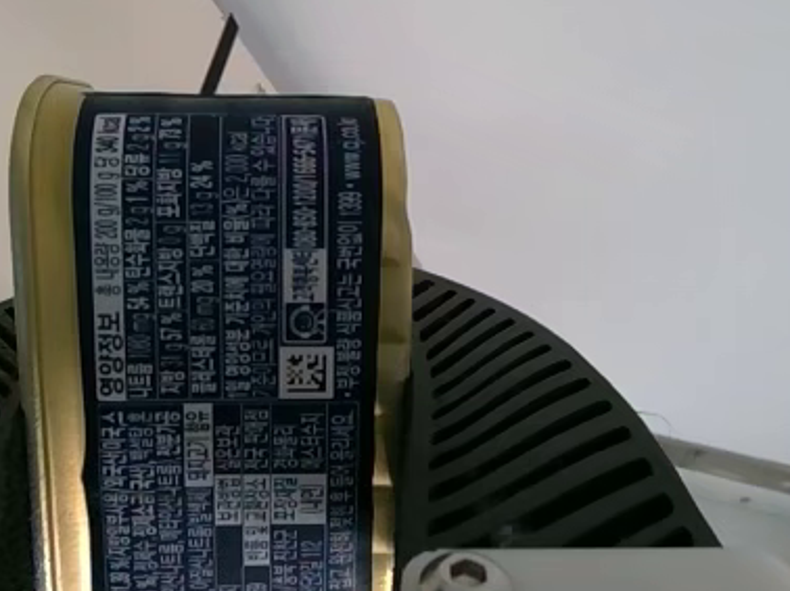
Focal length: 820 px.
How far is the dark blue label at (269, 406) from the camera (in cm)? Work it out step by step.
Actual span ≈ 3.5 cm
Edges: (86, 406), (373, 406)
Apparent span = 373 - 86 = 287 px
Depth = focal length × actual span / apparent span = 820 × 3.5 / 287 = 10.0 cm
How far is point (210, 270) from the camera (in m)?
0.10
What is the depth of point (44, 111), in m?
0.10
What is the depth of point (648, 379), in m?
1.48
